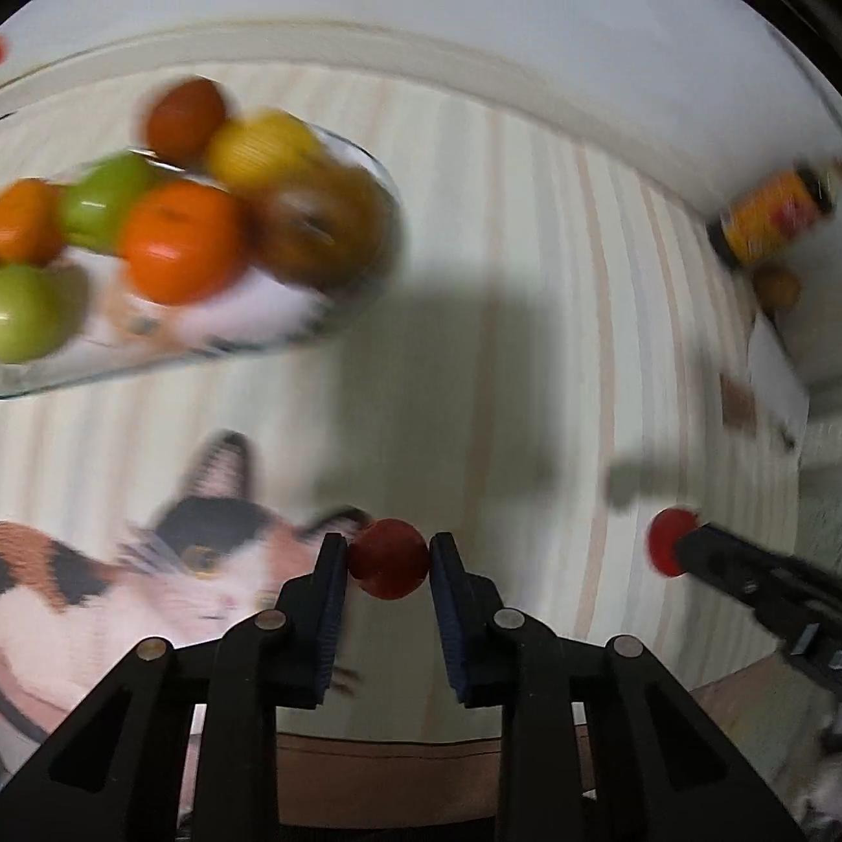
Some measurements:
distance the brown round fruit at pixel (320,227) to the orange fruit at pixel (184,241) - 6 cm.
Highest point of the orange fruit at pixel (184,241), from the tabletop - 6 cm.
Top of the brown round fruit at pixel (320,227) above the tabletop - 7 cm.
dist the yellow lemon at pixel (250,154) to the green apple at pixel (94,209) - 8 cm.
